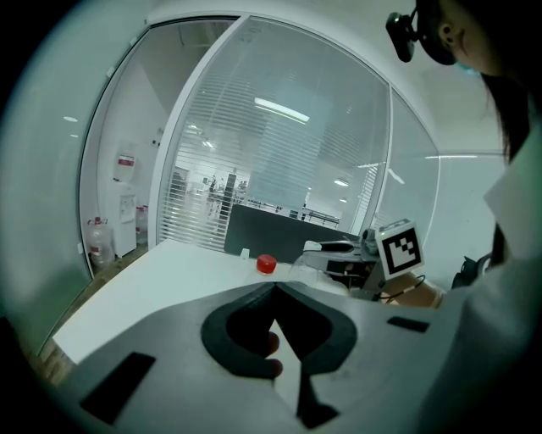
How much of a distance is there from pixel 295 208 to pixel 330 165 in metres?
0.320

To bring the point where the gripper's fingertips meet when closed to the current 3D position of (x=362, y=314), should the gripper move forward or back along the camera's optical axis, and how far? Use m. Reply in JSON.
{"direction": "back", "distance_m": 0.062}

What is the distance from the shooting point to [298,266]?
230 mm

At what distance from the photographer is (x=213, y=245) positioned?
0.591 m

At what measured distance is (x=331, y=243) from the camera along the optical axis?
0.832ft

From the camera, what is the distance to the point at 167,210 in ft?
1.737

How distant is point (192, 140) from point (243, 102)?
31.2cm

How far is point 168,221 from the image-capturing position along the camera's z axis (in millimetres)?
538

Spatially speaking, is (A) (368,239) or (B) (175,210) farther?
(B) (175,210)

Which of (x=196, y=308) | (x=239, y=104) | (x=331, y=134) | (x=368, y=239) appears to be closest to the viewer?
(x=196, y=308)

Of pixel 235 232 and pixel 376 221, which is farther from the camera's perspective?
pixel 376 221

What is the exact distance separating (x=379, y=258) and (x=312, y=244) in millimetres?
117

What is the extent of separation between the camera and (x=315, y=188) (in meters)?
0.669

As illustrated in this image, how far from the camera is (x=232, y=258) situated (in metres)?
0.572

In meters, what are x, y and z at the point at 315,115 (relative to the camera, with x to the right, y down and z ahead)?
(0.228, -0.560, 0.565)

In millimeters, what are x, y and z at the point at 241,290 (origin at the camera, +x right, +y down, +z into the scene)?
(-23, 52, 83)

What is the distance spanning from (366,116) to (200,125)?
1.006 metres

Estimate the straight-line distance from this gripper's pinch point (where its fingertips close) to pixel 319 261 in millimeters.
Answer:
116

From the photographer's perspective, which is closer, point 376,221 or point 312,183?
point 312,183

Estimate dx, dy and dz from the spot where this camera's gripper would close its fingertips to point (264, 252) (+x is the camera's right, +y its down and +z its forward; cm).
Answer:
(-5.2, 11.4, 50.8)

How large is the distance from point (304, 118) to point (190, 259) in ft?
2.847

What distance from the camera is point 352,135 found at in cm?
62.1

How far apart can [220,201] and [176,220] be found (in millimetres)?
251

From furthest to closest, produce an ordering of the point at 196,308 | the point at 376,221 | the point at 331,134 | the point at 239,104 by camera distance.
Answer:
the point at 376,221 > the point at 331,134 > the point at 239,104 > the point at 196,308

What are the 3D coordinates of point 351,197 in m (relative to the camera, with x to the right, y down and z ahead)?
(0.479, -0.127, 0.713)

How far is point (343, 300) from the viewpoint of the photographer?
0.214 ft

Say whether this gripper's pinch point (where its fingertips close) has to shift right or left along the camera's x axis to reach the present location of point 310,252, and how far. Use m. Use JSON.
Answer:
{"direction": "right", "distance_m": 0.057}
